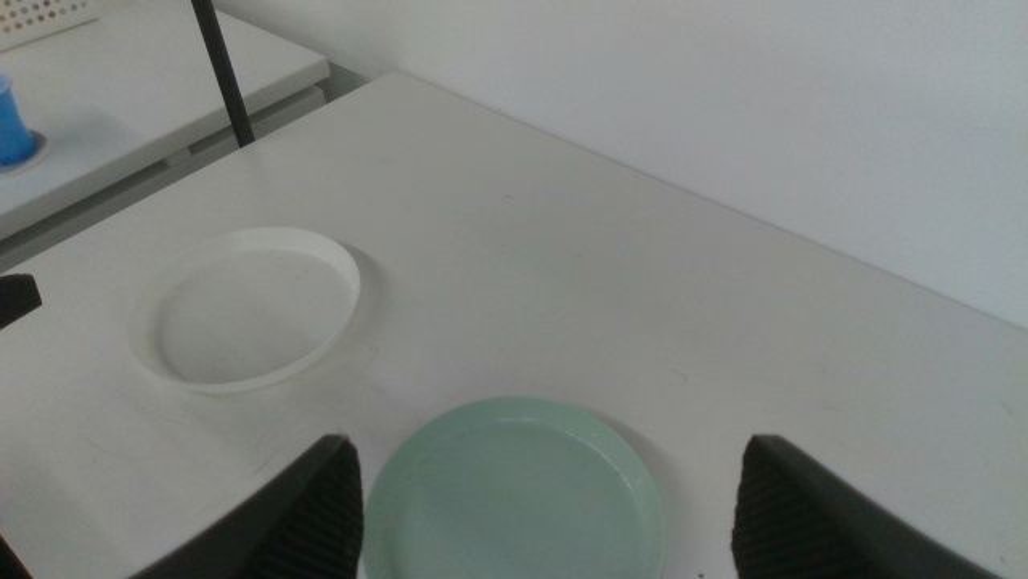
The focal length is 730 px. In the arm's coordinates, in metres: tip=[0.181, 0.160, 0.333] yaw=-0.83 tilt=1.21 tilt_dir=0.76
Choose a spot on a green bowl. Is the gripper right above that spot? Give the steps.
Green bowl: pixel (514, 492)
Spot straight below the gripper: below the image
Offset right in the image ~ -0.021 m
Offset up in the image ~ 0.208 m
Image right, in the arm's axes = (cos(yaw), sin(yaw)) = (cos(-0.83), sin(-0.83)) = (0.675, -0.738)
Image up, in the arm's axes = (-sin(yaw), cos(yaw)) = (0.738, 0.675)
Move = offset right * image right + offset up * image up = -0.021 * (0.675, -0.738) + 0.208 * (0.738, 0.675) = (0.139, 0.156) m
Goal = tip + move = (0.181, 0.160) + (0.139, 0.156) = (0.320, 0.316) m
Distance to move = sqrt(0.139**2 + 0.156**2) = 0.209 m
Lined up (within 0.02 m)? 0.209 >= 0.02, so no
